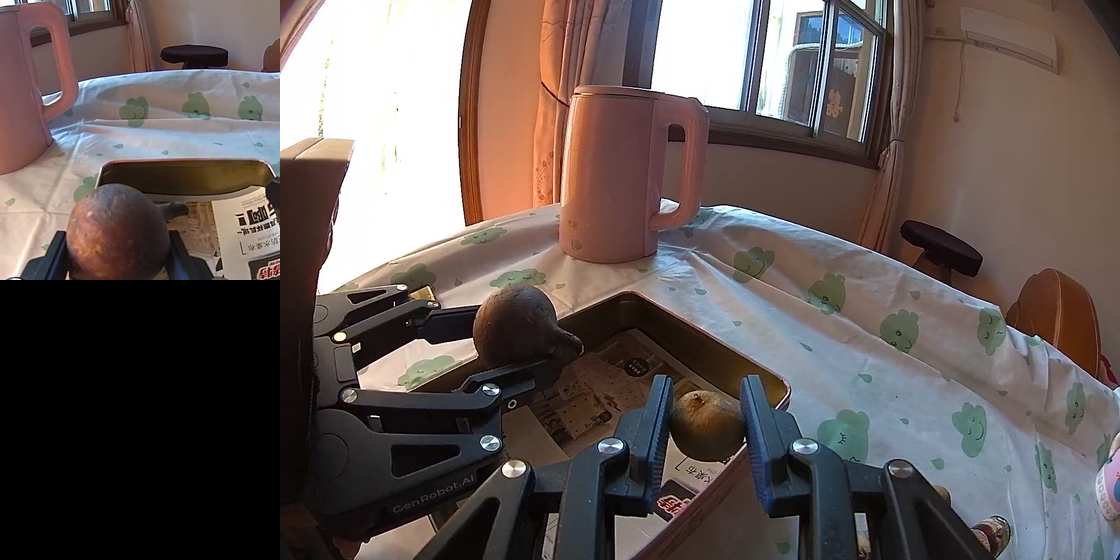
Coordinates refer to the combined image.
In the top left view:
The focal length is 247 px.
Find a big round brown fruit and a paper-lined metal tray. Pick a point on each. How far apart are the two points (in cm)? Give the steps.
Big round brown fruit: at (117, 235), depth ≈ 9.0 cm
Paper-lined metal tray: at (184, 164), depth ≈ 20.8 cm
Difference across the image ≈ 6.6 cm
Depth difference = 20.8 - 9.0 = 11.8 cm
Straight-line distance = √(difference across the image² + depth difference²) = √(6.6² + 11.8²) = 13.5 cm
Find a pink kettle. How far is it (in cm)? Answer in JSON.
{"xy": [2, 92], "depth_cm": 26.8}
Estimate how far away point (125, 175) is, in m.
0.22
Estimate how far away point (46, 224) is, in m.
0.22
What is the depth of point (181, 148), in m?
0.30
